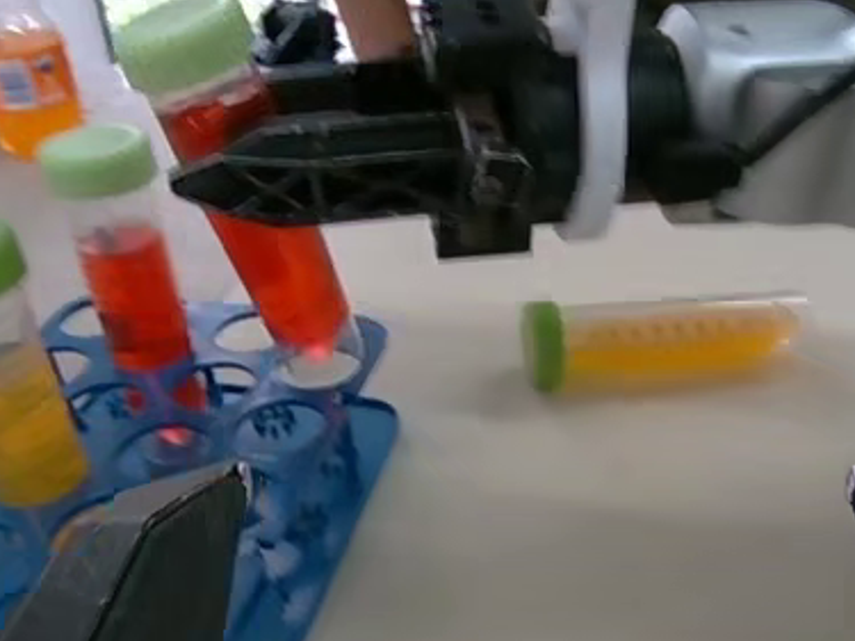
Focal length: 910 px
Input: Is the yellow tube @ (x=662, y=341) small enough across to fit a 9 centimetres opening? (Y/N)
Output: Y.
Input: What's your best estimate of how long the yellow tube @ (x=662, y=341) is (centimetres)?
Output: About 11.3 centimetres.
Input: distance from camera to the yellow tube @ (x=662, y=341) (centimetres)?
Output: About 37.3 centimetres.
